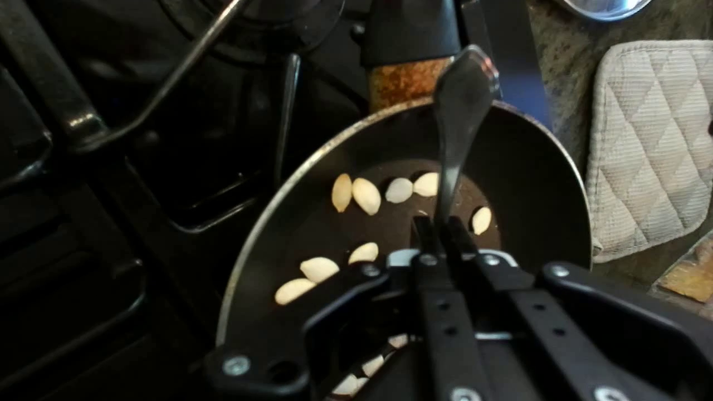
What's the range from the camera to the quilted pot holder at (x=652, y=150)?
387 millimeters

What's the range from the camera to the surface at (x=252, y=204)?
211 millimeters

What's the range from the camera to the surface at (x=297, y=228)?
185 millimeters

What's the range from the camera to the surface at (x=438, y=228)?
158 millimeters

What's the range from the camera to the silver spoon at (x=463, y=105)?
138 millimeters

What's the range from the camera to the surface at (x=332, y=283)?
114 millimeters

how far the quilted pot holder at (x=652, y=150) from the silver spoon at (x=463, y=105)
346 millimeters

